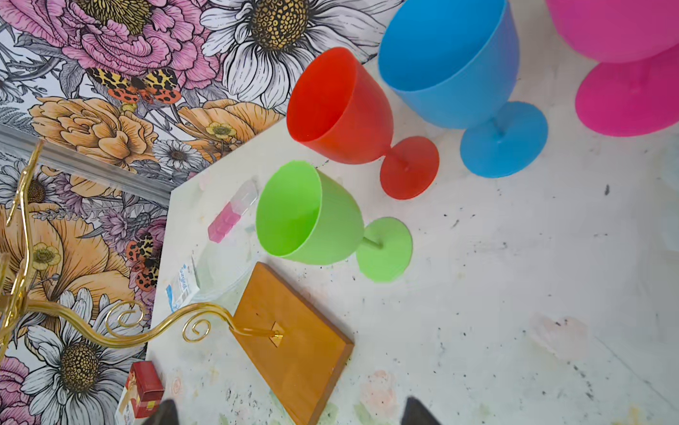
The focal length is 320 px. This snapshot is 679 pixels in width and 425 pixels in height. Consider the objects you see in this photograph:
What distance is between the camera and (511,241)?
12.94 inches

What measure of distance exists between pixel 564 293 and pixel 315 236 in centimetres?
21.1

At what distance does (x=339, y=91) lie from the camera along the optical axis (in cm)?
33.0

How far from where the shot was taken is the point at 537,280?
0.309 m

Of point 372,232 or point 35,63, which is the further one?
point 35,63

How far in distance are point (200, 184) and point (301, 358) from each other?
1.684ft

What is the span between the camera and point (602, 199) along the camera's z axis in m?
0.299

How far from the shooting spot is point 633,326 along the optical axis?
10.55 inches

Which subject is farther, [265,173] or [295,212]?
[265,173]

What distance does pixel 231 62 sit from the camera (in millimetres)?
519

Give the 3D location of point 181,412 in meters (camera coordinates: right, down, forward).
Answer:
(-0.309, 0.364, 0.575)

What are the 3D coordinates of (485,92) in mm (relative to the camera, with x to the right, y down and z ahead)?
(94, -74, 238)

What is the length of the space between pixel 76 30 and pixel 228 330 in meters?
0.507

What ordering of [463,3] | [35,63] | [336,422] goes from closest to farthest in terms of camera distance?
1. [463,3]
2. [336,422]
3. [35,63]

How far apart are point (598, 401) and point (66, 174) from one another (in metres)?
0.992

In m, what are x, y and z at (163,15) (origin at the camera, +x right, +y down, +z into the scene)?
(-0.252, -0.260, 0.437)

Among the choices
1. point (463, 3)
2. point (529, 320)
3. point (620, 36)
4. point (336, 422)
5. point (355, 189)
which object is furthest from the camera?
point (355, 189)

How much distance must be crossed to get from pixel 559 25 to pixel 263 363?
0.455m

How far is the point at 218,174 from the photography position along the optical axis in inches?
28.02

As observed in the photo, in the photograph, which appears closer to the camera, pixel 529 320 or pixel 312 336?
pixel 529 320

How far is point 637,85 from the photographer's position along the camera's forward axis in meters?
0.305

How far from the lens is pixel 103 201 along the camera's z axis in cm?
75.9

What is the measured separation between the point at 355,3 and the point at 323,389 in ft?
1.521
